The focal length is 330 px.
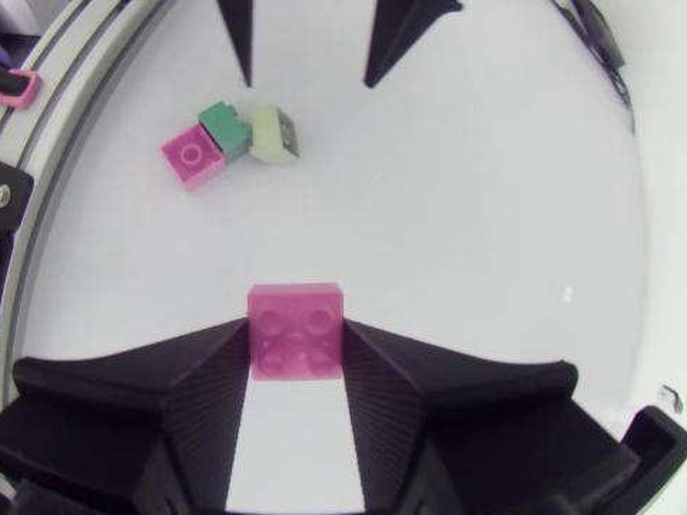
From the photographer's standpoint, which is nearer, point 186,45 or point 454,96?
point 186,45

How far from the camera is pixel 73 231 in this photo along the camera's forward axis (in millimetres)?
166

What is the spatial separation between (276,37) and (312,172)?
0.13 meters

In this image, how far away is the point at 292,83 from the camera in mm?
228

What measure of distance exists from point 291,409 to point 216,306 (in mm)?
90

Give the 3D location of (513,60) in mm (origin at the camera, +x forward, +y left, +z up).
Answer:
(336, -239, 256)

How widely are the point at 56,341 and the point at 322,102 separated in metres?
0.27

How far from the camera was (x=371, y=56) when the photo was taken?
0.558 feet

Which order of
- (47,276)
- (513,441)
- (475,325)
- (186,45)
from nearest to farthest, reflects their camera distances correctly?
(513,441)
(47,276)
(186,45)
(475,325)

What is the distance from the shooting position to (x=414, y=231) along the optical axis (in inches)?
9.93

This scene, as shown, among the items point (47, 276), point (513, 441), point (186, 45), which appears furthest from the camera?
point (186, 45)

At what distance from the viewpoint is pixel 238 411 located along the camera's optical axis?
0.274 feet

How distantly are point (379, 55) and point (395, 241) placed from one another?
13.4 cm

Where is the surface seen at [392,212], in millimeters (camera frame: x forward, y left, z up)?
(247, -38, 34)

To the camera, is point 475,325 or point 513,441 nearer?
point 513,441

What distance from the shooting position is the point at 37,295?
0.15 m

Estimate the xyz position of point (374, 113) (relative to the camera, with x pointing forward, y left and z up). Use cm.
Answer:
(25.0, -2.8, 11.7)

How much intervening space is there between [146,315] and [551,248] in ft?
1.29

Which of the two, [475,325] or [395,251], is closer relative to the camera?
[395,251]

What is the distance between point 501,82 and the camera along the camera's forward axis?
318 mm

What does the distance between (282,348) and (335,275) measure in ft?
0.44

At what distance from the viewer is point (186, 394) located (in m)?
0.05

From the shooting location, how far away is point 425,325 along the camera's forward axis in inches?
9.85
